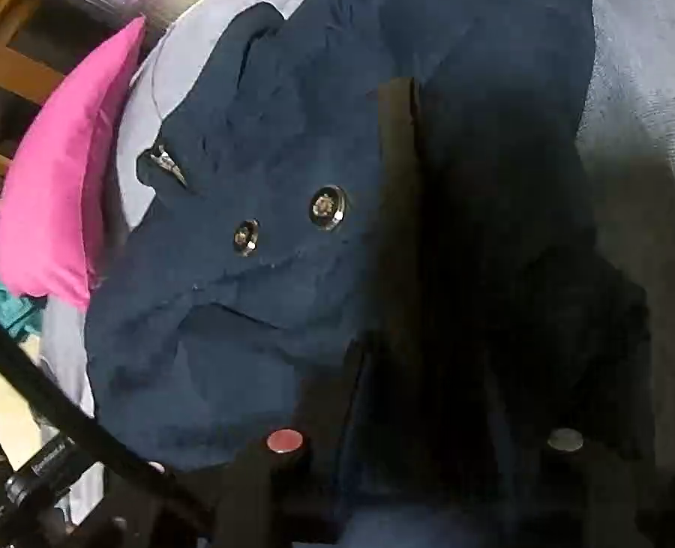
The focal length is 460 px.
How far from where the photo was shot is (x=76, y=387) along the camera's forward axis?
2.154ft

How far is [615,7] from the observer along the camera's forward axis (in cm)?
11.6

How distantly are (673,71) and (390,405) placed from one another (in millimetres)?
124

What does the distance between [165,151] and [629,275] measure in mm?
312

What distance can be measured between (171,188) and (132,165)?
281 millimetres

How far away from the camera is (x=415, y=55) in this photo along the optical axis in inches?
5.62

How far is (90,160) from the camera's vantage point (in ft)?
1.69

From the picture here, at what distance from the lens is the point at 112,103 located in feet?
1.75

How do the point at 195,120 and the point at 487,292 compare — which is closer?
the point at 487,292

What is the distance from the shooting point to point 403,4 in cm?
15.3

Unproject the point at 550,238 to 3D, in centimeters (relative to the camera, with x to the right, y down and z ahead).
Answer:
(4.9, -0.8, 9.8)

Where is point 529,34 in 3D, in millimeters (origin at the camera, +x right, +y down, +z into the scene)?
(54, -70, 112)

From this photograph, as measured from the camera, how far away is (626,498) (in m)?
0.06

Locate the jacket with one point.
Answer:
(280, 154)

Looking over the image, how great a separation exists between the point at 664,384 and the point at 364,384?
0.07m

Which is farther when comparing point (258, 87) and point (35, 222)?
point (35, 222)

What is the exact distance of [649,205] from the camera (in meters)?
0.10

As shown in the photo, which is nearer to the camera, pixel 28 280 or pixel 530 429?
pixel 530 429
